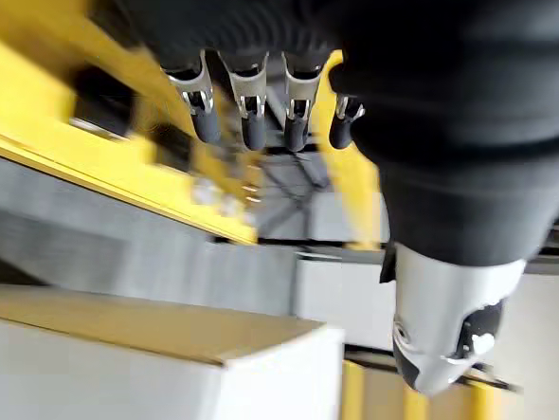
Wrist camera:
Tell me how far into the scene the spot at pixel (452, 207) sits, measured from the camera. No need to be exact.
0.06 m.
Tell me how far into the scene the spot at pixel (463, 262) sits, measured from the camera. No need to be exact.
0.07 m.
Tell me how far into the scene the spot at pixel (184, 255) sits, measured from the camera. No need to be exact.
0.99 m.
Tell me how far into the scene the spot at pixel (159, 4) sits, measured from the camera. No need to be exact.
0.07 m.
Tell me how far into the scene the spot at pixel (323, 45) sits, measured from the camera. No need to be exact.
0.07 m.
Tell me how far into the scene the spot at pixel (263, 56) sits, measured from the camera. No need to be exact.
0.12 m.
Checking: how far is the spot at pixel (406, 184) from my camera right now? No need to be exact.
0.07 m.
